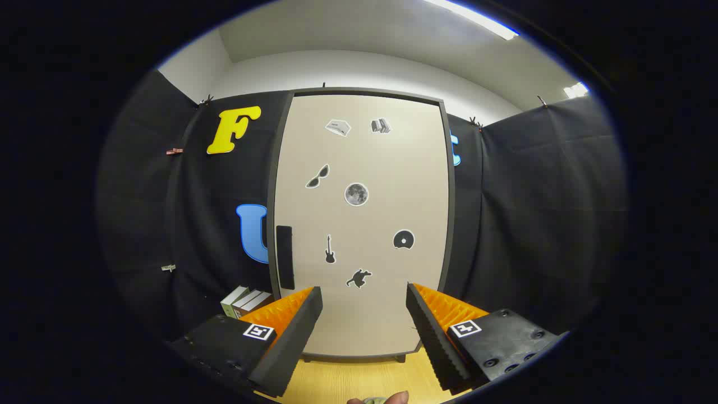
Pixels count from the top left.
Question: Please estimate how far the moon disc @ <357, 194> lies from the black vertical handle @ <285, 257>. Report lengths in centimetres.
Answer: 20

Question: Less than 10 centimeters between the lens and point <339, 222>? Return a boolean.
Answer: false

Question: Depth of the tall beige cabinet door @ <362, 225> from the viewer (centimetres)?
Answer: 33

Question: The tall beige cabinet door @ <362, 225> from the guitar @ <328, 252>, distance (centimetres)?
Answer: 9

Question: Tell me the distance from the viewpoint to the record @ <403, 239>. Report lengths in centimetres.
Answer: 34

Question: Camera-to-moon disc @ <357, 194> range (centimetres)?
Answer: 33

